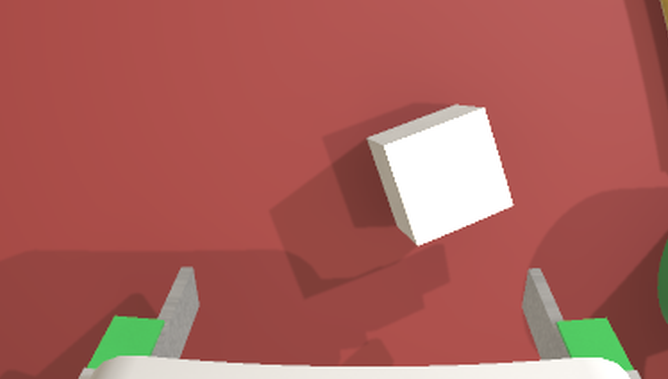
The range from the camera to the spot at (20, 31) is 159 mm.
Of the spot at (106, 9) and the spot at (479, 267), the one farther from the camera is the spot at (479, 267).
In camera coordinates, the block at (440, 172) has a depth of 160 mm.
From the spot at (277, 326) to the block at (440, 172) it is 72 mm.
